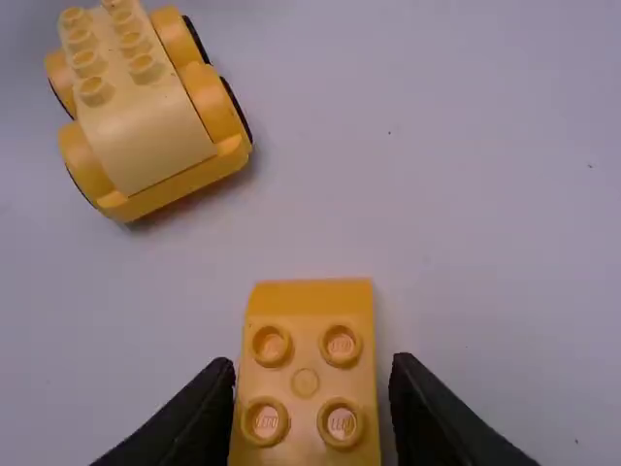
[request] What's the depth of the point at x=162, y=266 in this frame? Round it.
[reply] roughly 5 inches
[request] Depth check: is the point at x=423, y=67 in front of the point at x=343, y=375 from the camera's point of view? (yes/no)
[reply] no
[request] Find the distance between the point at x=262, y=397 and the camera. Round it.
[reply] roughly 3 inches
